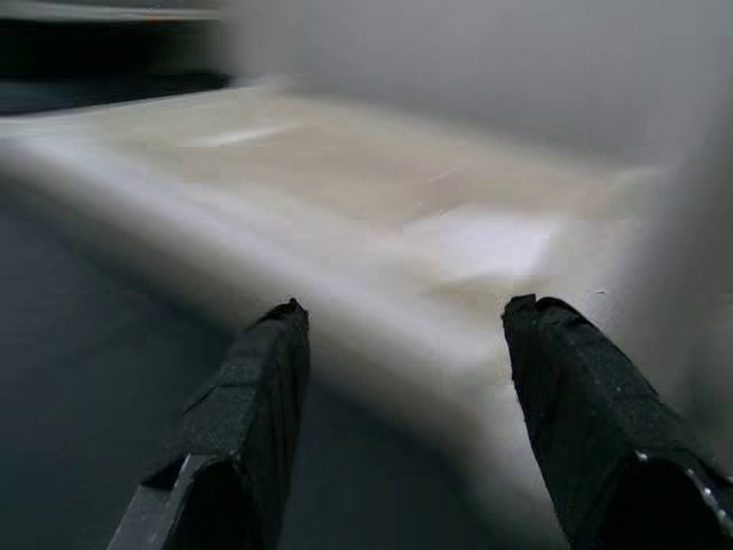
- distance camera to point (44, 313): 24 centimeters.
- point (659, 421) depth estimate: 6 centimeters.
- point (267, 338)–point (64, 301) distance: 22 centimeters.
